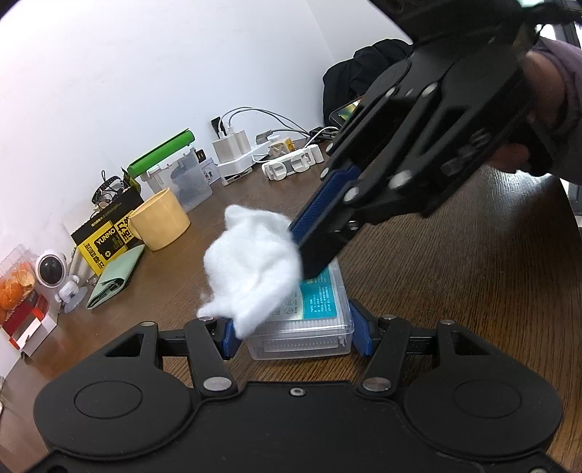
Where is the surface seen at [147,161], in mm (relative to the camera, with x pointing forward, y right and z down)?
(473, -311, -162)

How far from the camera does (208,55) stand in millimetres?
704

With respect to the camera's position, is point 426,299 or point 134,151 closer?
point 426,299

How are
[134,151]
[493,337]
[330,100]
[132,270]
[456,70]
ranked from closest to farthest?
[456,70]
[493,337]
[132,270]
[134,151]
[330,100]

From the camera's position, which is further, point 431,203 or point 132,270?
point 132,270

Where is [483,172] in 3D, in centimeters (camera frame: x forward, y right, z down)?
(24.3, 20.2, -7.5)

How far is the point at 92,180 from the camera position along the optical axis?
52.5 cm

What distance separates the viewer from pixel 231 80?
78.5 centimetres

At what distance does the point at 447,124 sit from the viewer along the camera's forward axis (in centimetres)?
8.5

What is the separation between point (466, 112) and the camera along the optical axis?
0.241 ft

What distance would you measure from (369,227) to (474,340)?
0.178m

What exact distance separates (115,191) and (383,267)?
641mm

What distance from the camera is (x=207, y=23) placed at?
0.668 metres

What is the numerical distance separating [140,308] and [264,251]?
0.838 ft

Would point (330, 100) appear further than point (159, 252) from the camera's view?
Yes

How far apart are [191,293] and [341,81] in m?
1.078

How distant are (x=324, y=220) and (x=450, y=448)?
108 millimetres

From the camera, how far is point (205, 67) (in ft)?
2.317

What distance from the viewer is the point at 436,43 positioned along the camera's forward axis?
0.112 m

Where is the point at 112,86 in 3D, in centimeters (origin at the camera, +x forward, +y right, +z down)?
(51.0, -50.8, -41.5)

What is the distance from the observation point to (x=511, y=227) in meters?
0.166

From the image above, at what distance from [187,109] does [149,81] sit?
0.155 m

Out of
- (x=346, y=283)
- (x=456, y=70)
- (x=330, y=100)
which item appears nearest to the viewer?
(x=456, y=70)
